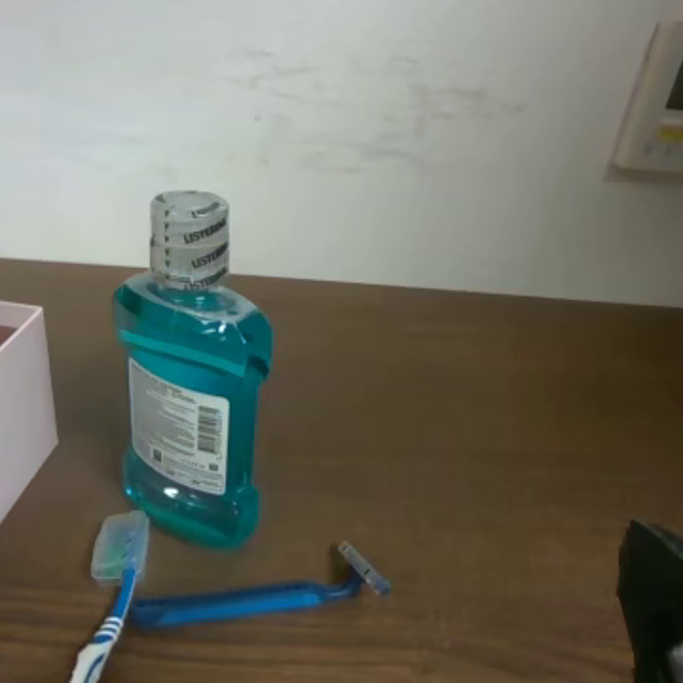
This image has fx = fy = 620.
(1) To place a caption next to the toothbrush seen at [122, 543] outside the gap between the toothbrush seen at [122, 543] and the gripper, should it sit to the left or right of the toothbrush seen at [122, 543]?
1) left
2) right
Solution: 1
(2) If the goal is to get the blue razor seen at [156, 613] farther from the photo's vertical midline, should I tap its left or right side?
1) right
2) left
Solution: 1
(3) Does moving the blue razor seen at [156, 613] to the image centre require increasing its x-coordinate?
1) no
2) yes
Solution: 2
